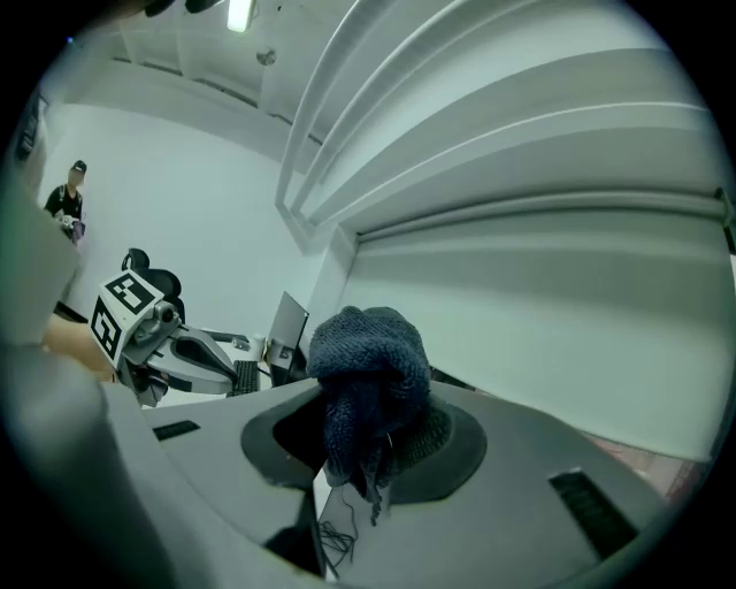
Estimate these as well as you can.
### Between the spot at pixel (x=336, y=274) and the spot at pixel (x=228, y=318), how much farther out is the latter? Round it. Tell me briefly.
It's 25 centimetres deeper.

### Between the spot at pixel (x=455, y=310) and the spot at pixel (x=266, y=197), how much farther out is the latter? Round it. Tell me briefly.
It's 108 centimetres deeper.

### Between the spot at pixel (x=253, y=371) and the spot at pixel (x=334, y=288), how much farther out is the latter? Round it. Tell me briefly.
It's 45 centimetres deeper.

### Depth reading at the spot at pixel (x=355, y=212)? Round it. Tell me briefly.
About 100 centimetres.

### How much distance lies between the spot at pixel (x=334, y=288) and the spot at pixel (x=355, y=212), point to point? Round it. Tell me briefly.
54 centimetres

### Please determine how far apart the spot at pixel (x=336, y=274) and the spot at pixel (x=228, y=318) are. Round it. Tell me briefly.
I'd say 129 centimetres.

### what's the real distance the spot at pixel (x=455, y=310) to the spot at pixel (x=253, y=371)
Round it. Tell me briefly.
Best guess: 101 centimetres.

